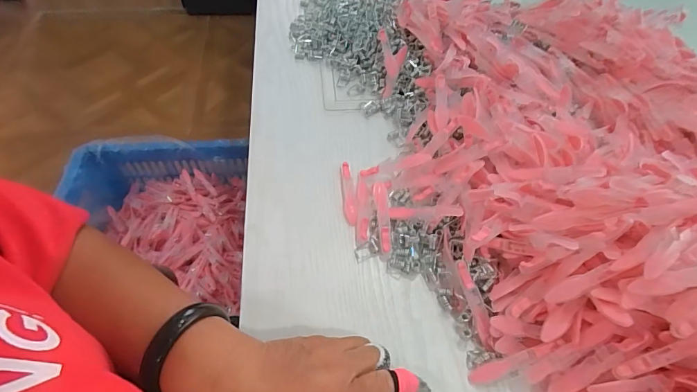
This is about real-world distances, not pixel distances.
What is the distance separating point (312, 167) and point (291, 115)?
0.088 meters

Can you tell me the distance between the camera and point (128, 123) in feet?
5.245

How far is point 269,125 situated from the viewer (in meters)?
0.476

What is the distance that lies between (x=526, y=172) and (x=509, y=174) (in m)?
0.015

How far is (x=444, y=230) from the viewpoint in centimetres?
39.1

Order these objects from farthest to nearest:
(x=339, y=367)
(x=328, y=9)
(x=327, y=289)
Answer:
(x=328, y=9) → (x=327, y=289) → (x=339, y=367)

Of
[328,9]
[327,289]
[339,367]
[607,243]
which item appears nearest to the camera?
[339,367]

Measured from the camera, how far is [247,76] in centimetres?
172.2

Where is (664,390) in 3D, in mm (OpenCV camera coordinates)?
(227, 140, 282)

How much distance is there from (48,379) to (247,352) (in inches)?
4.30

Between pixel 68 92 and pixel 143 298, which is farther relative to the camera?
pixel 68 92

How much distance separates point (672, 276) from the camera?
0.270m

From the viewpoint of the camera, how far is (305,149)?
18.11 inches

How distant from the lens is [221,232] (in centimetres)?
87.9

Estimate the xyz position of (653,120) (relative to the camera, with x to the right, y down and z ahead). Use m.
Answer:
(0.370, -0.091, 0.477)

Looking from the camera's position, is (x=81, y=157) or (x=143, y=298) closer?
(x=143, y=298)

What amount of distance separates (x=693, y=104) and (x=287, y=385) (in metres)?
0.561

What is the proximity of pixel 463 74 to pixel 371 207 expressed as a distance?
0.698ft

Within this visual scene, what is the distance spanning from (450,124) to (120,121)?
1.585 m

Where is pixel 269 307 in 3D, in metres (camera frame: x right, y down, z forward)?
(-0.069, 0.099, 0.346)

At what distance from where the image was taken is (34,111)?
1673 mm

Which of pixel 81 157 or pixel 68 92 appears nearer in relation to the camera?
pixel 81 157

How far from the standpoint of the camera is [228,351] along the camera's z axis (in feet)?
0.869
